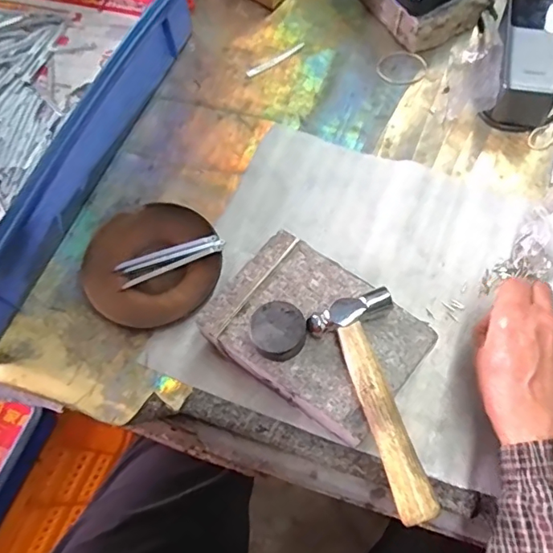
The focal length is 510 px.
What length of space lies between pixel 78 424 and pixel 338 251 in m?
0.51

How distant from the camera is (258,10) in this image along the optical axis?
577mm

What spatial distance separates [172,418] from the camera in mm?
407

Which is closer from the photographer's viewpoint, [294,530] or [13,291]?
[13,291]

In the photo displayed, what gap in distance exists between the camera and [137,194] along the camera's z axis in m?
0.50

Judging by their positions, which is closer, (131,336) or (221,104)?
(131,336)

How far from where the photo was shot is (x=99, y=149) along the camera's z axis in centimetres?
49.0

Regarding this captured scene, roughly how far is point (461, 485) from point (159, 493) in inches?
10.03

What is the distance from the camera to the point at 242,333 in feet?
1.21

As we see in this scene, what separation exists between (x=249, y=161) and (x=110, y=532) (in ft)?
1.15

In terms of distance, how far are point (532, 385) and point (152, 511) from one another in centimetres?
32.3

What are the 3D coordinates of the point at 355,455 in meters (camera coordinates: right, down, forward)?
(0.061, 0.137, 0.378)

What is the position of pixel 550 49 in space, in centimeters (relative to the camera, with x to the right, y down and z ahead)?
(25.8, -21.3, 46.1)

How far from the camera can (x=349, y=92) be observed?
52.6 cm

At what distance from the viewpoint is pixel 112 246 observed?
0.46 metres

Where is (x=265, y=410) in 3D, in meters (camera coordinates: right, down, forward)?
(-0.008, 0.109, 0.409)

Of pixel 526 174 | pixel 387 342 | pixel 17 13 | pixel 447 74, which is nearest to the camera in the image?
pixel 387 342

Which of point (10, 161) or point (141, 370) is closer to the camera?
point (141, 370)

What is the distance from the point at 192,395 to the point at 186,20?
0.39 m

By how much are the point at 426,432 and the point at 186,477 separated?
21.5 centimetres

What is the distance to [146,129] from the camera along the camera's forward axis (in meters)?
0.53

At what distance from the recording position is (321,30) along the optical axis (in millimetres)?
562

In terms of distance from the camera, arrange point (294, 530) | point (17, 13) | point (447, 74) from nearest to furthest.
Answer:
point (447, 74) < point (17, 13) < point (294, 530)
